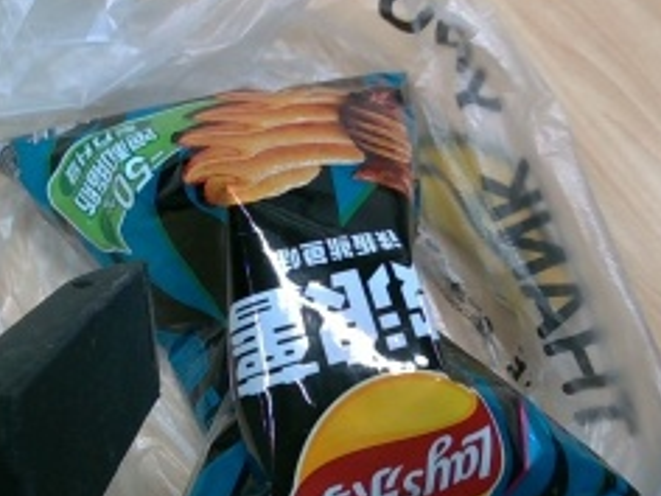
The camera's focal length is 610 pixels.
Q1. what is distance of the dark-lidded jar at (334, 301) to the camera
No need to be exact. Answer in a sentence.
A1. I don't see the dark-lidded jar anywhere in the frame.

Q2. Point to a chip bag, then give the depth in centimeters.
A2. (329, 334), 15 centimeters

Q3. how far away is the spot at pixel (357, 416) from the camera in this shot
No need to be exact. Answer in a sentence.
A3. I'd say 14 centimeters.

